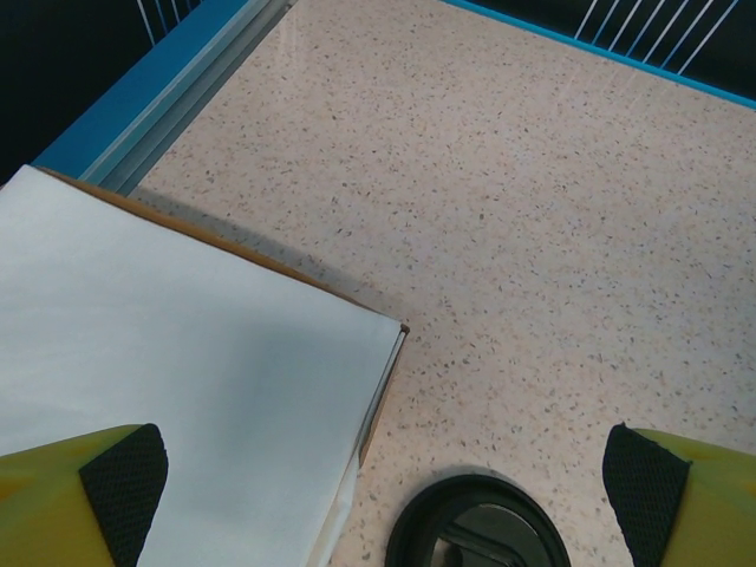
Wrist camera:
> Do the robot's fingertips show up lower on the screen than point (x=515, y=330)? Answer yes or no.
yes
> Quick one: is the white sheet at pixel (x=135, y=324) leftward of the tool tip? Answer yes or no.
yes
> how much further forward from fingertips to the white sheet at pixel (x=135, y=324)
approximately 9.5 centimeters
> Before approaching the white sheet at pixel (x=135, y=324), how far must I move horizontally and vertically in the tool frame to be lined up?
10.6 centimeters to the left and 3.0 centimeters down
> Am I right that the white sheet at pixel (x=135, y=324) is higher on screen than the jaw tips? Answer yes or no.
yes
